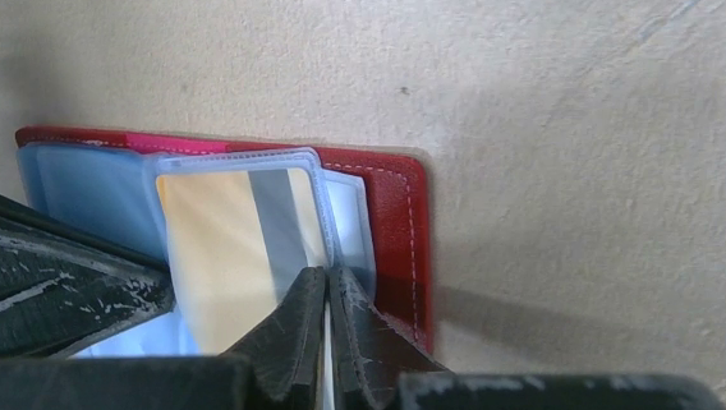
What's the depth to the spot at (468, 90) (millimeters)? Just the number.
119

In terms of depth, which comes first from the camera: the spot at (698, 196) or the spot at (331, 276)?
spot at (698, 196)

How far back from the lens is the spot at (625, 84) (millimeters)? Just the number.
105

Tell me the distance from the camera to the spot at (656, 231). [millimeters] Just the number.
113

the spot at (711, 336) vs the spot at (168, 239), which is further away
spot at (168, 239)

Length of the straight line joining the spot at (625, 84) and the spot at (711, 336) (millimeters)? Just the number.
55

